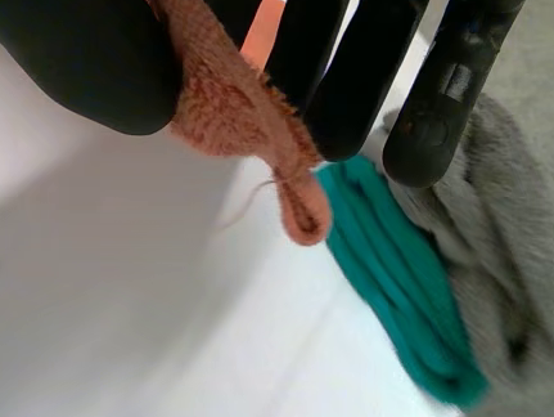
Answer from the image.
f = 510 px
**Question:** Say which is more distant from the camera: pixel (546, 184) or pixel (464, 333).
**Answer:** pixel (464, 333)

**Question:** Find the distance between pixel (368, 211) and the camera. Report lengths in cm. Leave out the unit.
**Answer:** 31.8

**Question:** How far does pixel (495, 364) lie from the point of view of this shot (cm)? Leave out the unit.
**Answer:** 28.2

**Question:** Pixel (270, 319) — depth (cm)? Leave out the unit.
**Answer:** 28.1

**Question:** Is pixel (161, 346) more in the foreground than pixel (183, 202)? Write 1 for yes and 0 for no.
**Answer:** 1

